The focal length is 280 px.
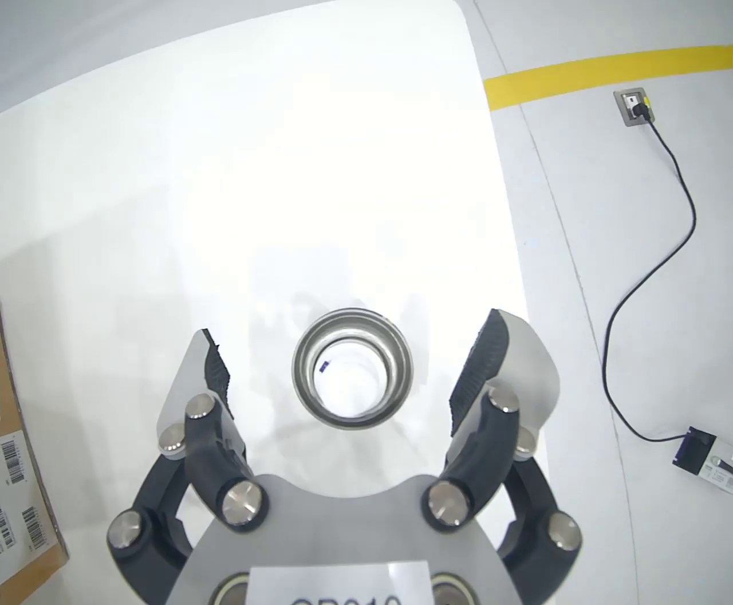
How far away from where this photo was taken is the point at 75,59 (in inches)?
32.45

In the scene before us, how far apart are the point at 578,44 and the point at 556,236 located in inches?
25.70

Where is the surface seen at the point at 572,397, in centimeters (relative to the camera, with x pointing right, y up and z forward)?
(60.4, -23.5, 73.3)

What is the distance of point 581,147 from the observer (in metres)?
0.722

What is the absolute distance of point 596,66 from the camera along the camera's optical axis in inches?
28.67

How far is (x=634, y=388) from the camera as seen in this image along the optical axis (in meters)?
0.730

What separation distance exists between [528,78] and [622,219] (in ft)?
1.604

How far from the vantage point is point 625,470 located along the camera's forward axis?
2.434 ft

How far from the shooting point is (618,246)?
0.721 meters

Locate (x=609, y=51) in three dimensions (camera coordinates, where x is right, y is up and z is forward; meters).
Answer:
(0.811, 0.825, 0.729)

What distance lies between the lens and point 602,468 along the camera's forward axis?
742 mm

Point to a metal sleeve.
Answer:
(353, 416)

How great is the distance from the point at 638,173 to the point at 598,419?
0.719 m

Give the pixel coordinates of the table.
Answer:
(343, 171)

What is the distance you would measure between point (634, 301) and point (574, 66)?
2.387 feet

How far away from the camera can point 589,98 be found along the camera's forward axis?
0.722 meters
